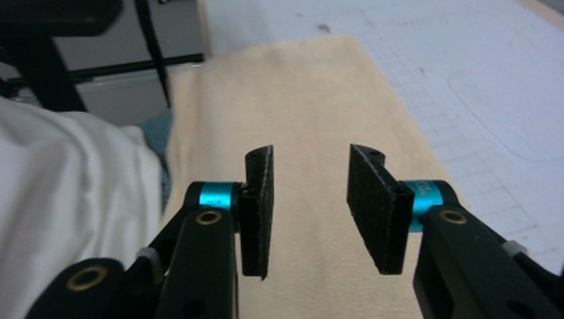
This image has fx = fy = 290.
[INFO] depth to the spot at (83, 302): 48 millimetres
[INFO] measured depth of the spot at (43, 181): 241 millimetres
[INFO] cloth visible: Y
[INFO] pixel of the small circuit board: small circuit board not visible
